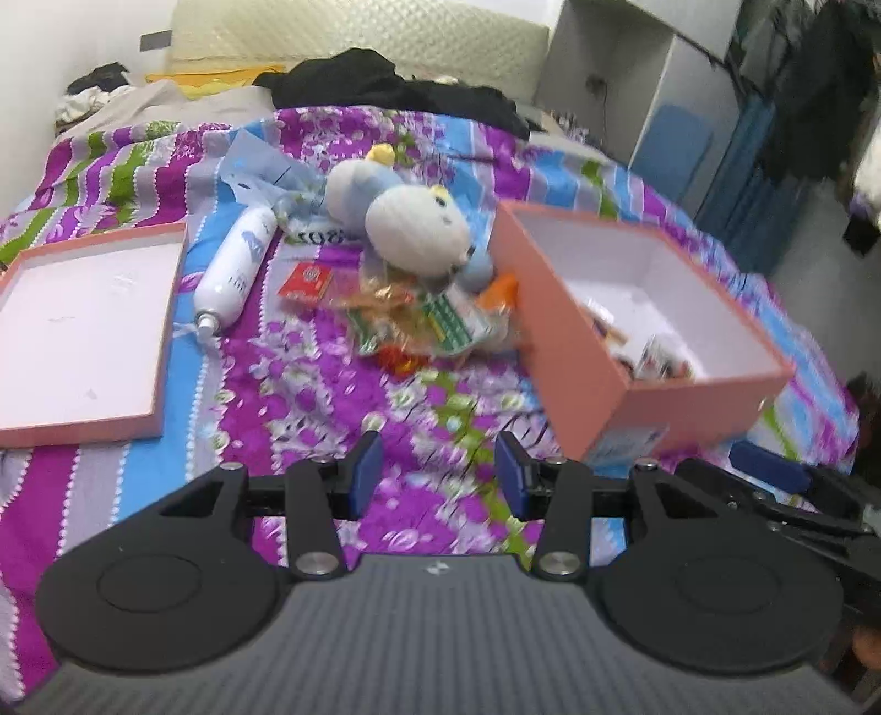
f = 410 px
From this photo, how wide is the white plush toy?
9.8 centimeters, roughly.
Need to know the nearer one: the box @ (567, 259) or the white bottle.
The white bottle, by the look of it.
